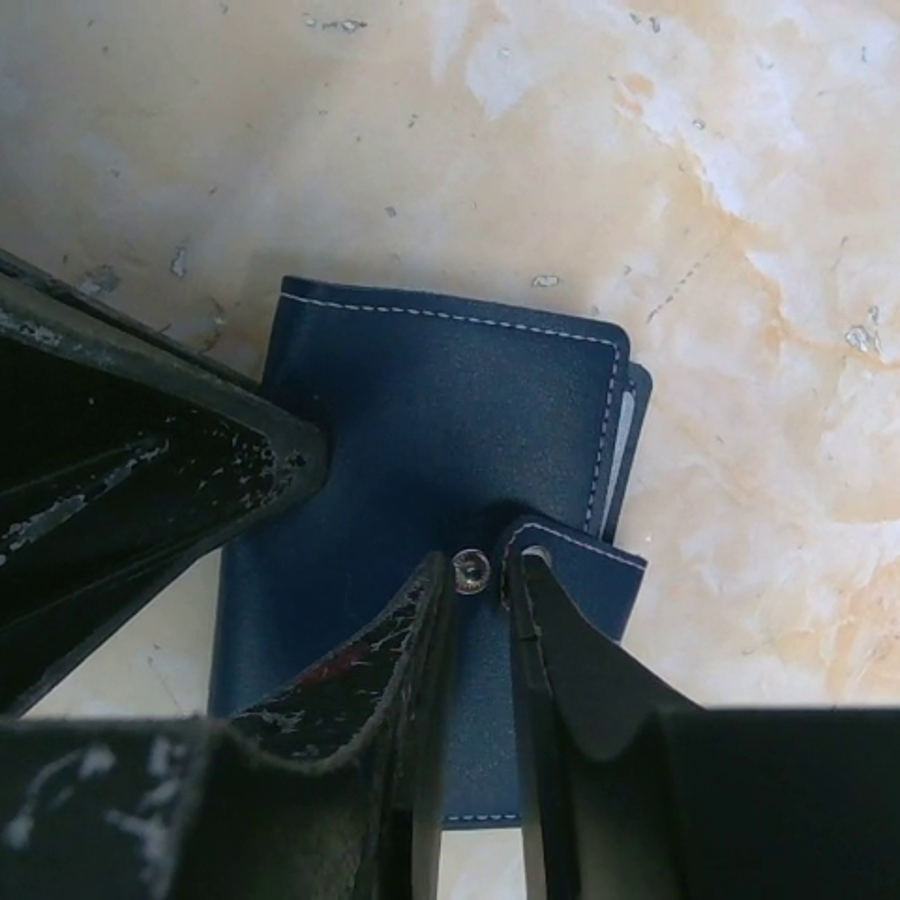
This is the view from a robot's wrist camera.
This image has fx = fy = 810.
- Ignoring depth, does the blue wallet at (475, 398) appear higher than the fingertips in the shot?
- Yep
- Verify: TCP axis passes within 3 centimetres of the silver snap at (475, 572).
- Yep
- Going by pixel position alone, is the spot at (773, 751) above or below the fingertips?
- Below
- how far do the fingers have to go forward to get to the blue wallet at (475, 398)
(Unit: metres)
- 0.032 metres
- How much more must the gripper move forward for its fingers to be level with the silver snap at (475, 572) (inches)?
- 0.3 inches
